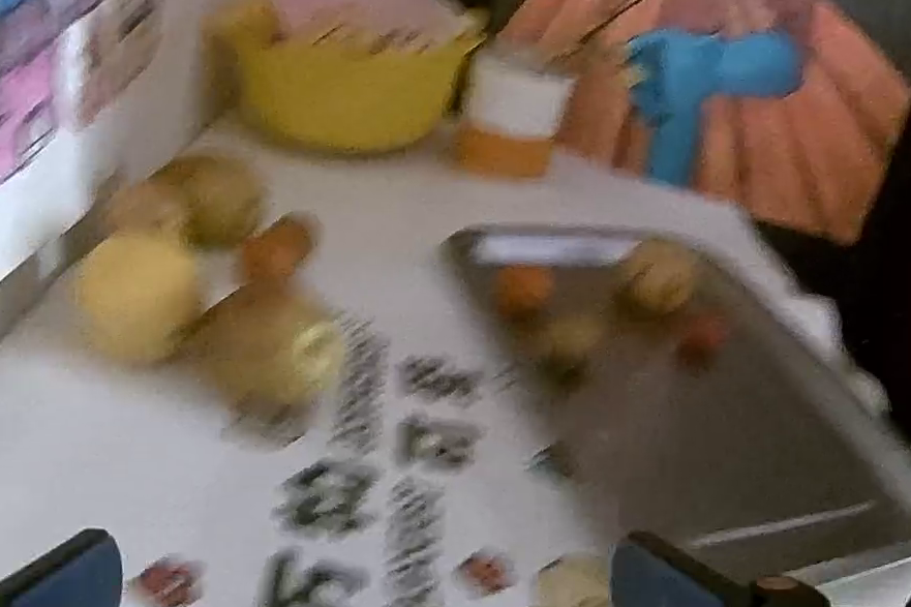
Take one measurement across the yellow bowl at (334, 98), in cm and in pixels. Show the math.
True size: about 17.1 cm
Edges: (235, 70), (456, 87)
Apparent size = sqrt((456 - 235)^2 + (87 - 70)^2) = 222 px
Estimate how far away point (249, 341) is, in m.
0.289
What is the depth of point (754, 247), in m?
0.595
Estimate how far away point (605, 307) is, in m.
0.445
